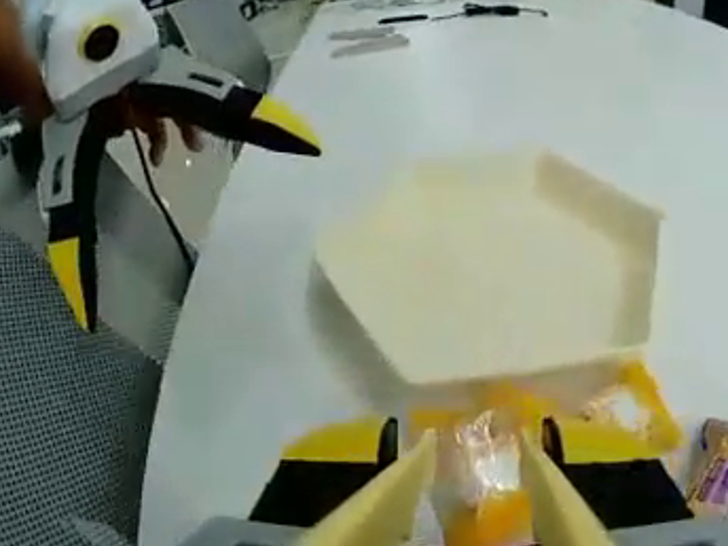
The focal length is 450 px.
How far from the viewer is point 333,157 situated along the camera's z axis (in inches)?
17.30

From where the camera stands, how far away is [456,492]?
173 millimetres

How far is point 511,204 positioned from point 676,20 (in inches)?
44.17

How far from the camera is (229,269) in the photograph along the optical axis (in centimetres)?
33.1

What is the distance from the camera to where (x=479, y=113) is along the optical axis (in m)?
0.473

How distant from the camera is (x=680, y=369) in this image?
0.194 meters

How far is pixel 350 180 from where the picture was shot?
0.399 metres

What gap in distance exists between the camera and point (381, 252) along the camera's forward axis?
0.996 ft

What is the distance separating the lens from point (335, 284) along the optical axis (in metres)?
0.252

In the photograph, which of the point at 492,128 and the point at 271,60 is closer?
the point at 492,128

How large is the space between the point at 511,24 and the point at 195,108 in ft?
2.796

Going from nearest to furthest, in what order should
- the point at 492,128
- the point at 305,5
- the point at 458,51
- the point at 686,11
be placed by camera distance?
the point at 492,128
the point at 458,51
the point at 686,11
the point at 305,5

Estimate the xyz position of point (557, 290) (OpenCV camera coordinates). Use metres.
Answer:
(0.115, 0.012, 0.250)

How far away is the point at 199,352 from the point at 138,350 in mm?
50

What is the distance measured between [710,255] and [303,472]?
307 mm

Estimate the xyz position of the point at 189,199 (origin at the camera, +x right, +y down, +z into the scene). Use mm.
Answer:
(-958, -361, 2266)

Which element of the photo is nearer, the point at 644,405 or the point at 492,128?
the point at 644,405
